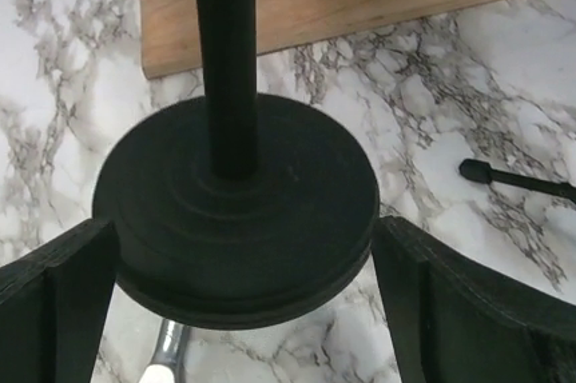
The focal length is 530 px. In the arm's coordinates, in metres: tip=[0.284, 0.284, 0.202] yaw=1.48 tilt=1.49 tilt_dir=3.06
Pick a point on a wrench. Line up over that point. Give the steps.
Wrench: at (162, 375)
Where the gripper would land: (258, 268)
Gap right in the picture ~ -0.080 m
Gap up in the picture ~ 0.005 m (measured parallel to the ground, though from here the point appears below the landing spot)
Picture right, in the arm's axes = (cos(yaw), sin(yaw)) = (cos(1.48), sin(1.48)) = (0.091, 0.996)
Picture up, in the arm's axes = (-sin(yaw), cos(yaw)) = (-0.996, 0.091)
Move = gap right * picture right + gap up * picture up = -0.080 * (0.091, 0.996) + 0.005 * (-0.996, 0.091) = (-0.012, -0.079) m
New position = tip + move = (0.284, 0.284) + (-0.012, -0.079) = (0.272, 0.205) m
Length of the move = sqrt((-0.012)**2 + (-0.079)**2) = 0.080 m
Lined up before moving (within 0.02 m)? 0.080 >= 0.02, so no
